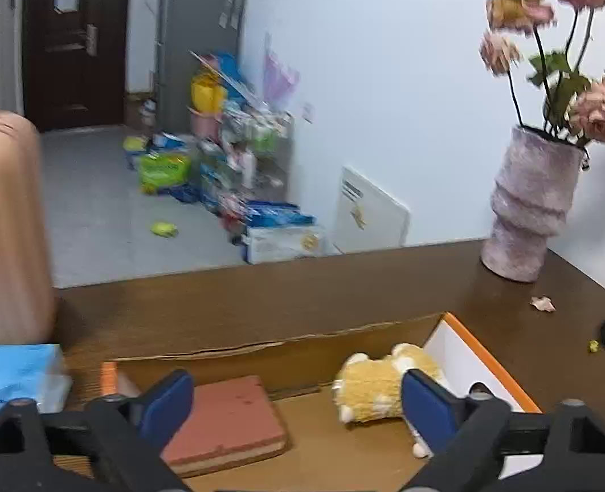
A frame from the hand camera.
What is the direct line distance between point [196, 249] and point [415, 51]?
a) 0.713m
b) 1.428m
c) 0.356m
b
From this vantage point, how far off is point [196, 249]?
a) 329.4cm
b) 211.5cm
b
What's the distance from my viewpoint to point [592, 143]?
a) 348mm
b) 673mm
b
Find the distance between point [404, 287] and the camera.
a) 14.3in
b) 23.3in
b
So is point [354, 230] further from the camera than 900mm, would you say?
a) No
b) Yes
b
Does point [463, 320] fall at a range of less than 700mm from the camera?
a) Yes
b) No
a
